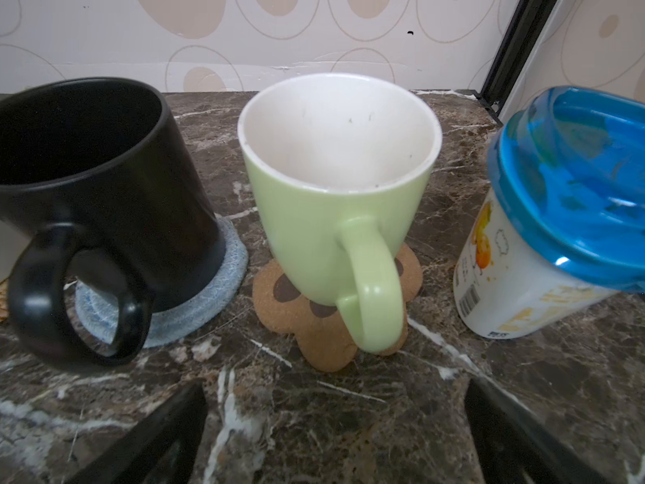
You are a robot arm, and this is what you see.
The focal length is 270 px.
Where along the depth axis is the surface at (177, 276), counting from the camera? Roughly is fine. 6 inches
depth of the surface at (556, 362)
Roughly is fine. 6 inches
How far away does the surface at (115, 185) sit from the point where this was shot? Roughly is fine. 4 inches
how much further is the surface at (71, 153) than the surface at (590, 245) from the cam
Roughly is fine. 3 inches
